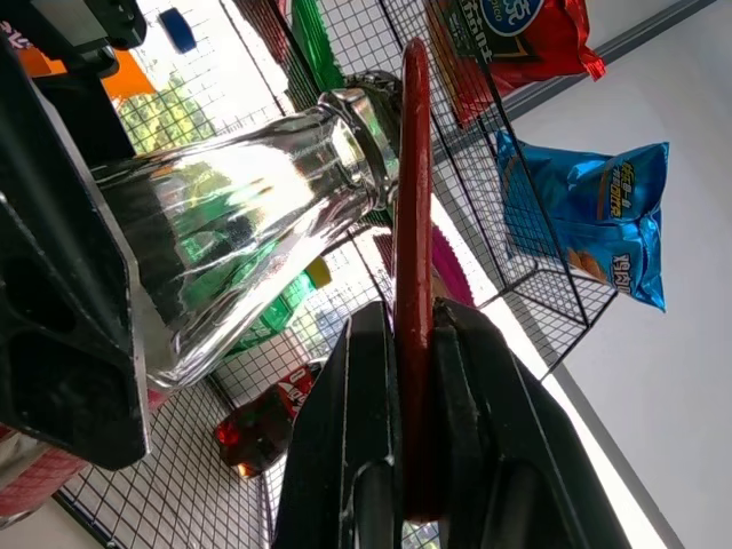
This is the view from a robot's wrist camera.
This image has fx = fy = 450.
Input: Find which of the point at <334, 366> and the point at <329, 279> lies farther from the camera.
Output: The point at <329, 279>.
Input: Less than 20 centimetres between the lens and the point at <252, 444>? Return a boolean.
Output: False
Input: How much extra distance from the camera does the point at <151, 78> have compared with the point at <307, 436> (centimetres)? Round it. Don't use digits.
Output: Twenty-eight centimetres.
